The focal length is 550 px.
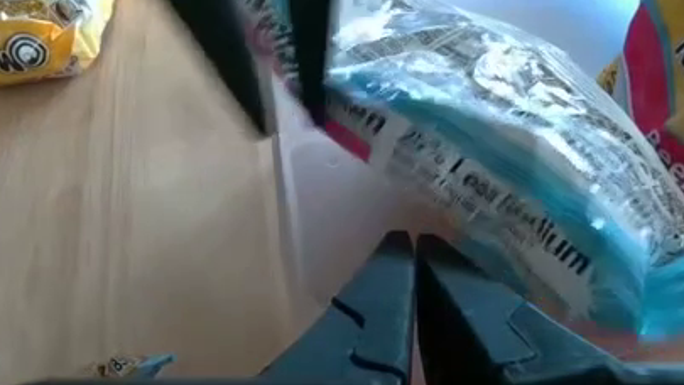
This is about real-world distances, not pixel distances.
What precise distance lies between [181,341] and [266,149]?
0.083 meters

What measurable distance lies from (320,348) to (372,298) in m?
0.015

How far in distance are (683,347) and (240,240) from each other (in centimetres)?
15.1

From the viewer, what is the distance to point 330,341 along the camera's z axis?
0.216 ft

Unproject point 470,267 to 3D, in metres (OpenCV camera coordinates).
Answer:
(0.021, 0.012, 0.089)

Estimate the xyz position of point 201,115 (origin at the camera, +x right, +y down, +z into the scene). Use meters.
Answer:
(-0.059, -0.033, 0.231)

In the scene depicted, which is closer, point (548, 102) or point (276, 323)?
point (548, 102)

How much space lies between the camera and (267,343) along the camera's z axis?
171 mm

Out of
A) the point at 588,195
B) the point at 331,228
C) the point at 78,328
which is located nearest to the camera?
the point at 588,195

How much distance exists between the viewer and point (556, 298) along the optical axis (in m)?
0.087

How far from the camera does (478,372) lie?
0.212 ft

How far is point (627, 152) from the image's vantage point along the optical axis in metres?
0.102

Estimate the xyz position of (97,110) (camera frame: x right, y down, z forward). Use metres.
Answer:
(-0.102, -0.034, 0.230)

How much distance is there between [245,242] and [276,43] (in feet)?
0.320

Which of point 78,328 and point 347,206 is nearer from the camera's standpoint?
point 78,328

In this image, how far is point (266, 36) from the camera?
11.2 centimetres

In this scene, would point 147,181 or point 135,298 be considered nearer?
point 135,298

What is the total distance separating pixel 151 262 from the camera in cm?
18.6

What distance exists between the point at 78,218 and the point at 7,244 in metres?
0.023

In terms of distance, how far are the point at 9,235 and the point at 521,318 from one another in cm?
18.1

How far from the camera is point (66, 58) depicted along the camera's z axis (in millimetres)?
227

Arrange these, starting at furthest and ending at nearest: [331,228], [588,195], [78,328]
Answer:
[331,228] > [78,328] > [588,195]

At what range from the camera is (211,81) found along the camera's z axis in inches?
9.61
